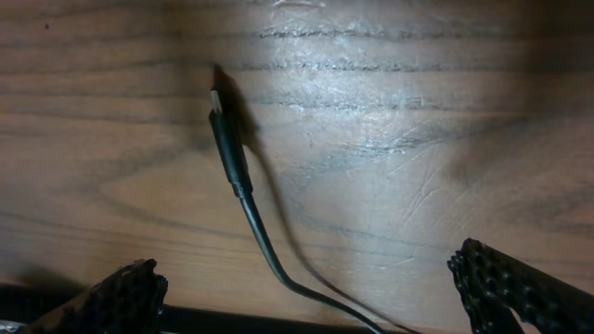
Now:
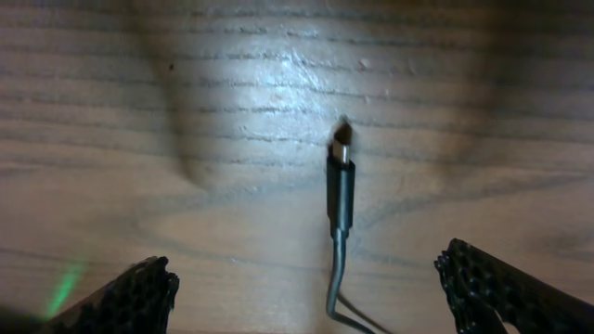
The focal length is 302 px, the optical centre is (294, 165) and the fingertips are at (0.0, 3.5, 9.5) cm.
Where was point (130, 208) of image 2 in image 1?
[85, 173]
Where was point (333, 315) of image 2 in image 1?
[307, 293]
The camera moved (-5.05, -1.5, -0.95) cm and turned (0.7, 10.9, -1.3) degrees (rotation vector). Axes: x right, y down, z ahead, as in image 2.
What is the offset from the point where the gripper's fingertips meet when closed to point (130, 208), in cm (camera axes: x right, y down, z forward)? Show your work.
Same point in image 1: (85, 173)
Lens distortion: small
Without the rotation = (85, 173) rotated by (-0.7, -10.9, 1.3) degrees = (-15, 172)
Disparity in x = -15 - 130 = -145 px
Pixels from centre = -15 - 294 = -309 px
Depth = (focal length * move right - pixels from centre * move ahead) / disparity = (302 * (-5.05) - (-309) * (-0.95)) / (-145) = (-1525.1 - 293.55) / (-145) = -1818.65 / (-145) = 12.5 cm
Right of the camera = (x - centre x) * depth / focal length = (130 - 294) * 12.5 / 302 = -6.8 cm
Down from the camera = (y - centre y) * depth / focal length = (208 - 165) * 12.5 / 302 = 1.8 cm
Offset = (right, down, depth) - fingertips = (-6.8, 1.8, 12.5) - (0.0, 3.5, 9.5) = (-6.8, -1.7, 3.0) cm
Would the fingertips close on that exact spot? no
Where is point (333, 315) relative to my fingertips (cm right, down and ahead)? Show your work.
Same point in image 1: (307, 293)
Lens distortion: small
Without the rotation = (307, 293) rotated by (-0.7, -10.9, 1.3) degrees = (246, 298)
Disparity in x = 246 - 333 = -87 px
Pixels from centre = 246 - 294 = -48 px
Depth = (focal length * move right - pixels from centre * move ahead) / disparity = (302 * (-5.05) - (-48) * (-0.95)) / (-87) = (-1525.1 - 45.6) / (-87) = -1570.7 / (-87) = 18.1 cm
Right of the camera = (x - centre x) * depth / focal length = (333 - 294) * 18.1 / 302 = 2.3 cm
Down from the camera = (y - centre y) * depth / focal length = (315 - 165) * 18.1 / 302 = 9.0 cm
Offset = (right, down, depth) - fingertips = (2.3, 9.0, 18.1) - (0.0, 3.5, 9.5) = (2.3, 5.5, 8.6) cm
Would the fingertips close on that exact spot? no
